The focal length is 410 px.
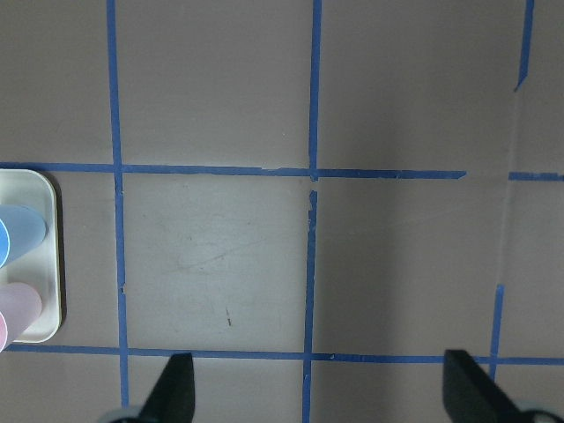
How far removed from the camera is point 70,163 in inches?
19.83

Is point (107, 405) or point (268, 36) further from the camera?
point (107, 405)

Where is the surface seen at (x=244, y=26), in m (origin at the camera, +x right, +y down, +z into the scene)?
(-0.047, -0.218, 0.478)

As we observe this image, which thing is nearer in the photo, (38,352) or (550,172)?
(550,172)

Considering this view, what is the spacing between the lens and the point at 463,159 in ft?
1.627

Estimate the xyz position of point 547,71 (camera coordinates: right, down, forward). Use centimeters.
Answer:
(31.1, -16.7, 48.0)

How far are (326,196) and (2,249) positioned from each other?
0.374 m

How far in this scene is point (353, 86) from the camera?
1.593ft

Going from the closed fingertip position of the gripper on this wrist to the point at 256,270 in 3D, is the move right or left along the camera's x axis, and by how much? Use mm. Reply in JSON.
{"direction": "left", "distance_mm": 47}

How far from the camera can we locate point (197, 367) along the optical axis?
0.540 m

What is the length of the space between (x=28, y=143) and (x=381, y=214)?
17.45 inches

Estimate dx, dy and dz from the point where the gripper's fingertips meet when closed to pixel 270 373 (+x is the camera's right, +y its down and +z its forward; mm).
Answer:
(-31, 154, 379)

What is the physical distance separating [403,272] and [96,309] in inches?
15.65

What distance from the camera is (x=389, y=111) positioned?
19.26 inches

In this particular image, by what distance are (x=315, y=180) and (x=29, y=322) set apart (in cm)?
39.0

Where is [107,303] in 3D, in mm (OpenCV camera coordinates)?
(-228, 117, 529)

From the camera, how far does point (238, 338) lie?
1.749 feet

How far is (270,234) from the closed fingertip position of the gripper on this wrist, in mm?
355

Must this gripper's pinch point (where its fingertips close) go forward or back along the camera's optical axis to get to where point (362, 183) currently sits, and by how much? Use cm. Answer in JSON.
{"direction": "forward", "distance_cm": 34.2}

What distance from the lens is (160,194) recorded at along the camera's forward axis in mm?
507

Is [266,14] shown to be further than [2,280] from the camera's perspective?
No

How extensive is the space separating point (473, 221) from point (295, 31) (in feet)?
1.036

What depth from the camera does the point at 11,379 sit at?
0.545 metres

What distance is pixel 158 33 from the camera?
0.480 m

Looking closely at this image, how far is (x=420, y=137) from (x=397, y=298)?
0.204 metres
